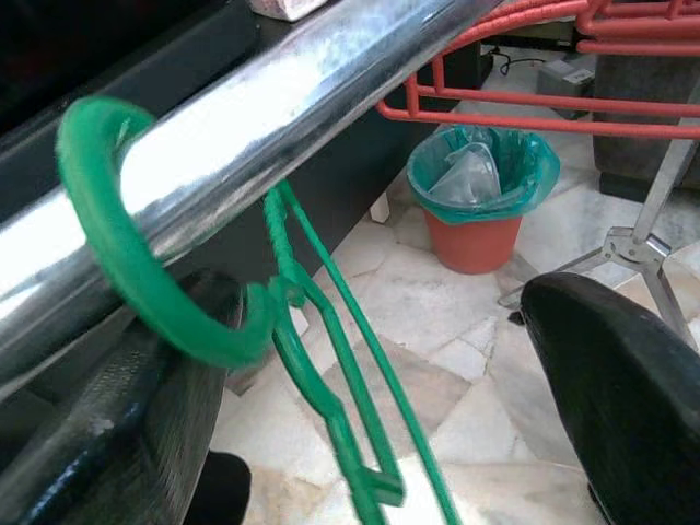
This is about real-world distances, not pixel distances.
distance from the point at x=313, y=485 to the point at x=570, y=88?

~118.8 centimetres.

How far from the camera would you say the point at x=272, y=55 is?

~8.2 centimetres.

What is the direct line distance between the point at x=67, y=331 and the point at x=272, y=55?

~5.8 centimetres.

What distance is the point at x=67, y=331 from the camera at?

~6.5 centimetres.

Which lies at a shorter distance from the camera: the point at x=570, y=88 or the point at x=313, y=485?

The point at x=313, y=485.

